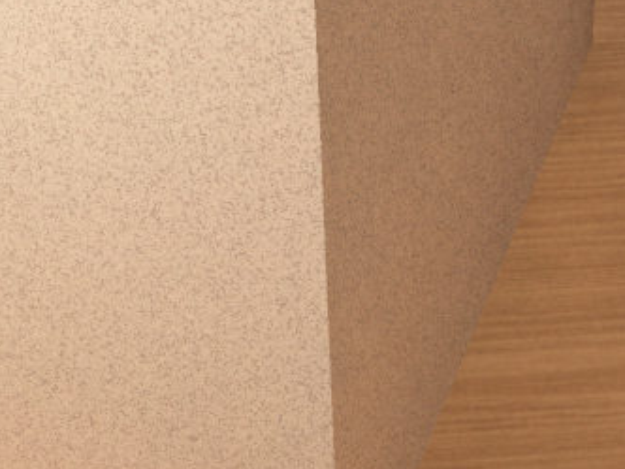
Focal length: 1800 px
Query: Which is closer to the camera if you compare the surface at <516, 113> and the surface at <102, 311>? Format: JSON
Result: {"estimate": "surface at <102, 311>"}
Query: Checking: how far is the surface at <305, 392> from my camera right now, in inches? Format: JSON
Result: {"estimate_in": 18.3}
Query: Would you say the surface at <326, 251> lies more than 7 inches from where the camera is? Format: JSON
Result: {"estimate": true}
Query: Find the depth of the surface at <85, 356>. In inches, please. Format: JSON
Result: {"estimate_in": 19.0}
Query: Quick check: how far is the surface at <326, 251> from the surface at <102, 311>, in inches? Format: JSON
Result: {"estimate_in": 2.7}
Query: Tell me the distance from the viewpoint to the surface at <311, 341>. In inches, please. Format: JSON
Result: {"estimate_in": 17.9}
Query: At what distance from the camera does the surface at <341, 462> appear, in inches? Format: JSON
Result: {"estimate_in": 19.0}
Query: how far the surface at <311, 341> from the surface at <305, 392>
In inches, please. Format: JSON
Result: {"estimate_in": 0.7}
